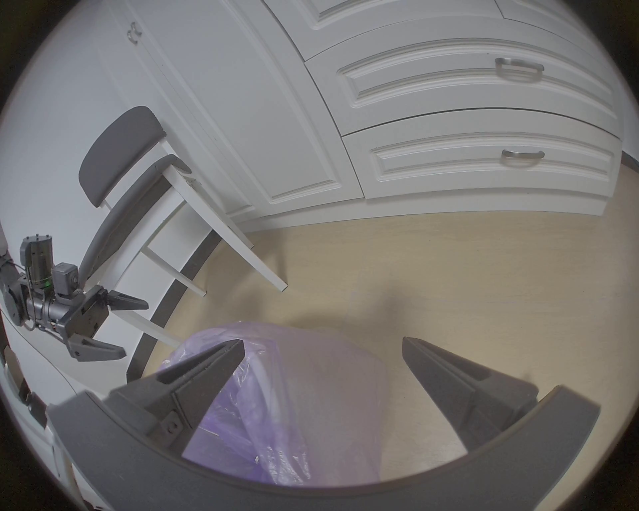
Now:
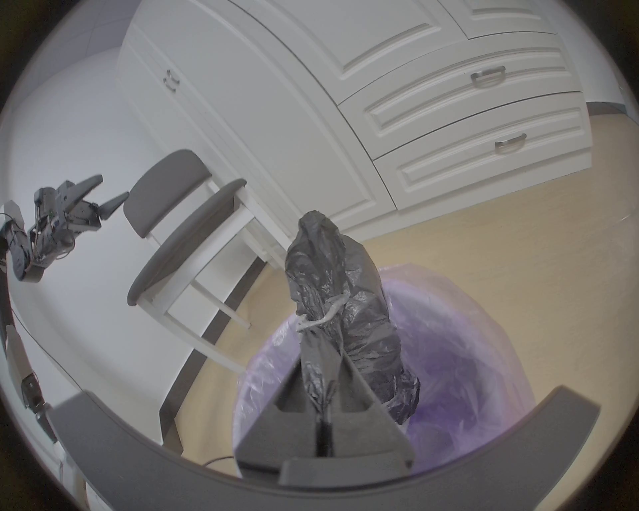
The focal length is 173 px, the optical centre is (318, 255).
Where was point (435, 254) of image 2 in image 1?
[393, 261]
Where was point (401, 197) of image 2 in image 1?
[371, 185]
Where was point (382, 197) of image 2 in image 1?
[348, 181]
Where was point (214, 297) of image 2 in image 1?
[169, 266]
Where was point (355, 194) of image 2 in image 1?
[318, 173]
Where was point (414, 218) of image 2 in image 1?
[383, 210]
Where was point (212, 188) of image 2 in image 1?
[165, 150]
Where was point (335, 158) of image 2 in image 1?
[297, 127]
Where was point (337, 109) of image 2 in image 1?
[305, 66]
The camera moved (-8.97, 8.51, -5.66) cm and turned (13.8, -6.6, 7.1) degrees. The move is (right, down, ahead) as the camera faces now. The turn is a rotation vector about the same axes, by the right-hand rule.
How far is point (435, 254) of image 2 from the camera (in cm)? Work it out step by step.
Same point in image 1: (393, 261)
Lens distortion: too large to triangulate
Depth ~ 42.0 cm
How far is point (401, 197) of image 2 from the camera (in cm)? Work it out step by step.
Same point in image 1: (371, 185)
Lens distortion: too large to triangulate
Depth ~ 50.0 cm
